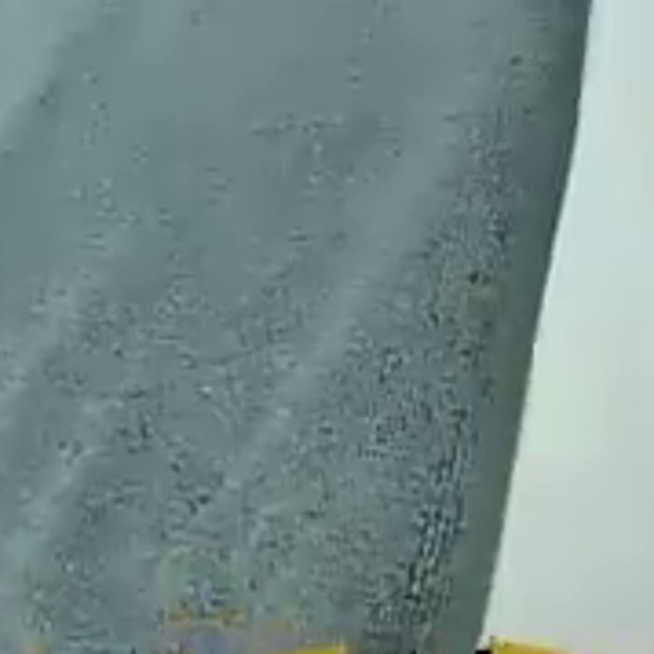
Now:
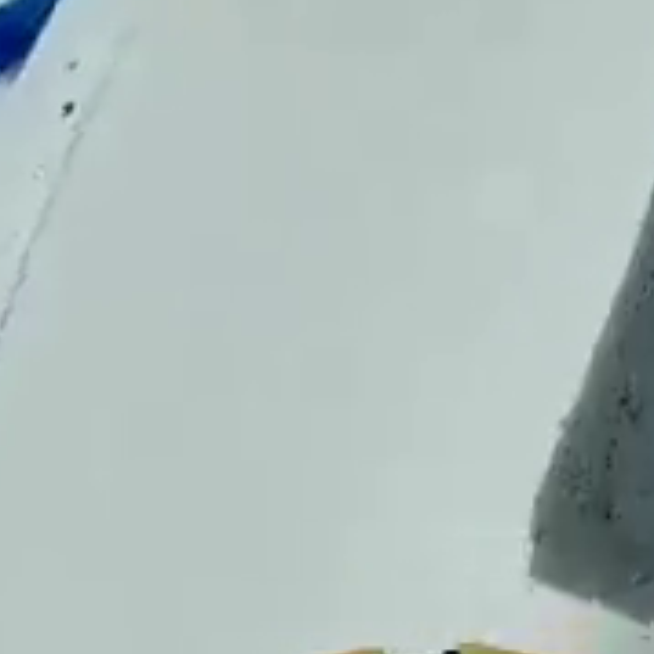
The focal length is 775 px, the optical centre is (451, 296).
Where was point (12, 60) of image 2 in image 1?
out of view
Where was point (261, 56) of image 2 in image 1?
out of view
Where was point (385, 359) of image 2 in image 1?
out of view
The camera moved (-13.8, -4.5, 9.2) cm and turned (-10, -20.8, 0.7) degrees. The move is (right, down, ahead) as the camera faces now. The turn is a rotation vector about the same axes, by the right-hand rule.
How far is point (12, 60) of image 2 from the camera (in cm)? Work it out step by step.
Same point in image 1: out of view, so can't triangulate
Estimated depth ~ 43.3 cm
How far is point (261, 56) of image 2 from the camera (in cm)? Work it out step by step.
Same point in image 1: out of view, so can't triangulate
Estimated depth ~ 28.1 cm
